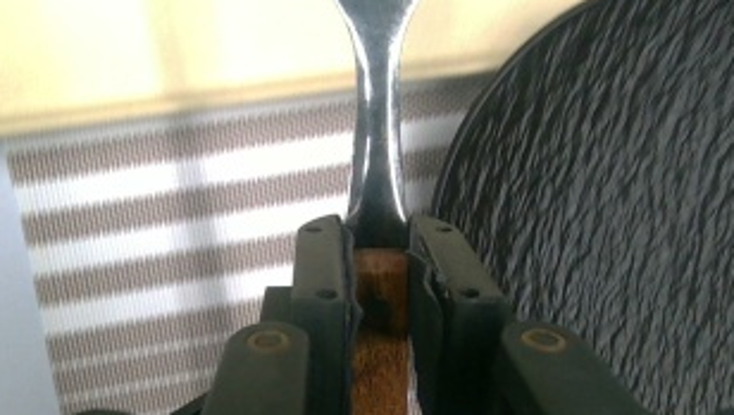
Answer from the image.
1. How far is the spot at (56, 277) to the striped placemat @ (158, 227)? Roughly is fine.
42mm
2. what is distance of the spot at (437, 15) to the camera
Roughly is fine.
200mm
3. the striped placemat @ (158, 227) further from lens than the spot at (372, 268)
yes
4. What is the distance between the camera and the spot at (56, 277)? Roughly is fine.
181mm
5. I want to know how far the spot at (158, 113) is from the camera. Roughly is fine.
180mm
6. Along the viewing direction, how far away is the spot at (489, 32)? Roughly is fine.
204mm
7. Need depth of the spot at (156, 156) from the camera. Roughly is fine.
185mm
